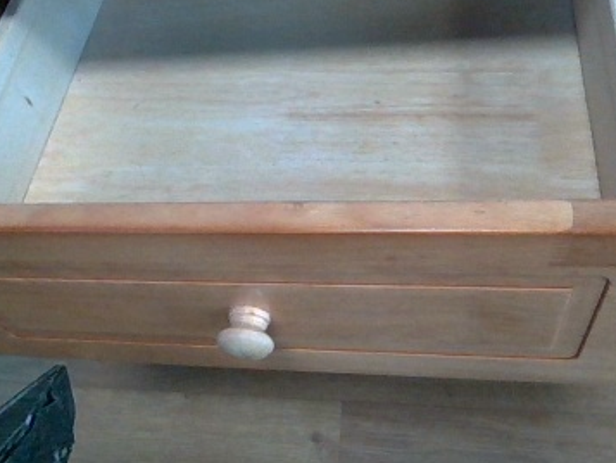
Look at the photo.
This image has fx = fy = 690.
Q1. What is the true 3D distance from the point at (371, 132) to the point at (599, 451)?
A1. About 35.4 cm

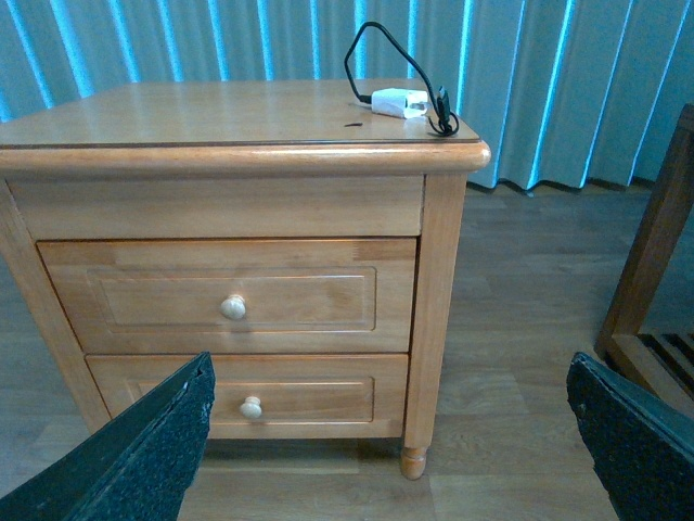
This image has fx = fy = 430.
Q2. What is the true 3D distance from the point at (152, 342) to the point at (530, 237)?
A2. About 106.8 cm

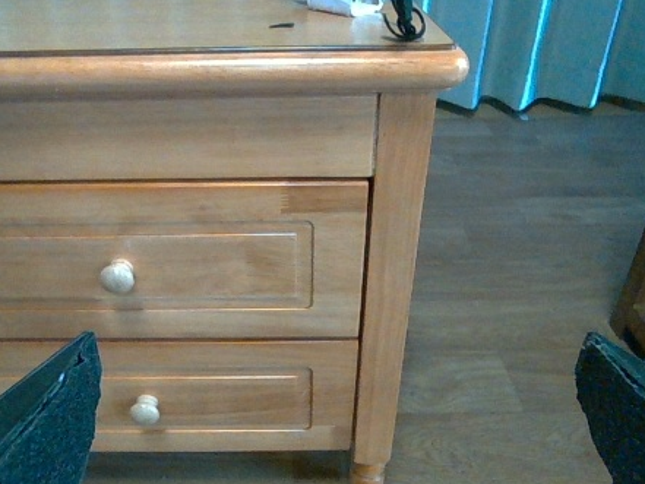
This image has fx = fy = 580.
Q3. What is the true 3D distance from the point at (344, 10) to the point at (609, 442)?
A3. About 37.8 cm

